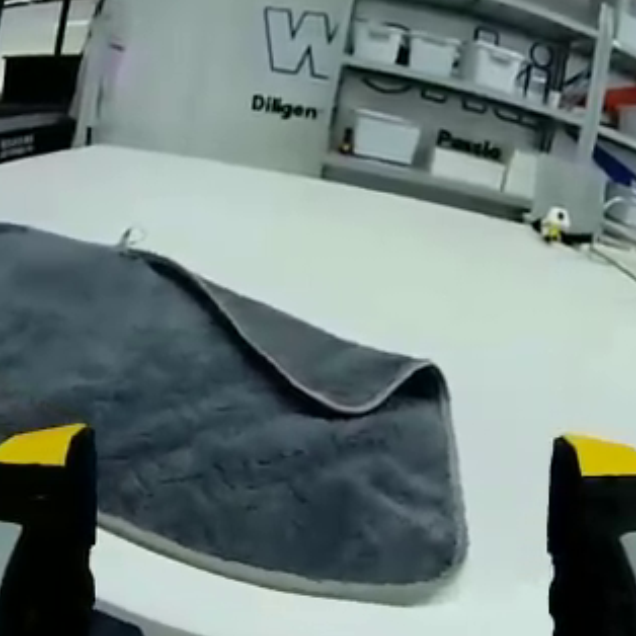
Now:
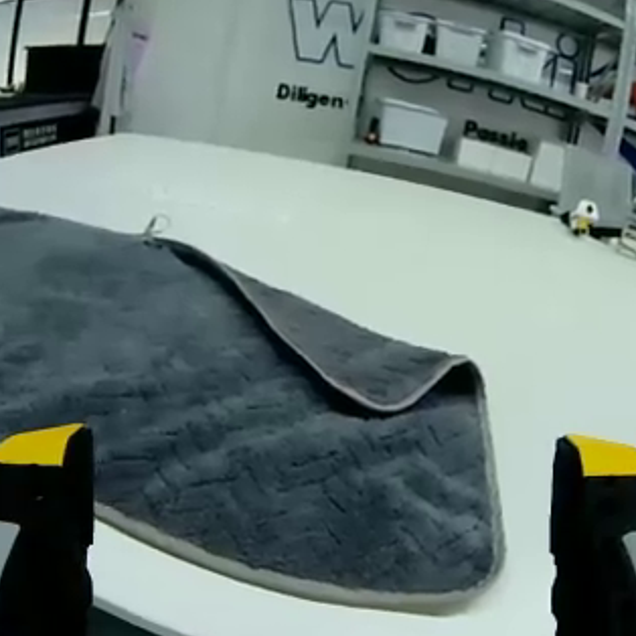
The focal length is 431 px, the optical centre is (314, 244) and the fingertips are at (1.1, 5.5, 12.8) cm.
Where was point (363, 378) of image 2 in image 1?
[329, 381]
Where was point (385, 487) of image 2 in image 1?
[350, 484]
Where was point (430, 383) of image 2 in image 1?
[394, 386]
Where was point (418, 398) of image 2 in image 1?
[382, 399]
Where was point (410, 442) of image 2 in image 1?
[374, 441]
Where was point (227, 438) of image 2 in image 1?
[198, 438]
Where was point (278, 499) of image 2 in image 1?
[247, 495]
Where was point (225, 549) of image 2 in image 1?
[197, 543]
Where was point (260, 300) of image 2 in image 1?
[230, 309]
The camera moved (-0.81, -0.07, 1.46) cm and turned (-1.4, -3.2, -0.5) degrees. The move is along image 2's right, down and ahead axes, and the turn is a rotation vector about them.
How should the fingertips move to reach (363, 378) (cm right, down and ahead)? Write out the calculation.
In image 1: (329, 381)
Lens distortion: too large to triangulate
Depth by eye ~ 30.5 cm
Right of the camera ~ 3.6 cm
Down from the camera ~ 9.9 cm
From the fingertips = (right, down, depth) - fingertips = (3.6, 9.9, 30.5) - (1.1, 5.5, 12.8) = (2.5, 4.4, 17.7) cm
Would closing now pinch that exact spot? no
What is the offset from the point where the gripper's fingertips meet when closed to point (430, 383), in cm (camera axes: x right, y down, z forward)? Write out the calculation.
In image 1: (394, 386)
Lens distortion: too large to triangulate
Depth by eye ~ 29.2 cm
Right of the camera ~ 8.3 cm
Down from the camera ~ 10.1 cm
From the fingertips = (right, down, depth) - fingertips = (8.3, 10.1, 29.2) - (1.1, 5.5, 12.8) = (7.2, 4.6, 16.4) cm
Would closing now pinch that exact spot? no
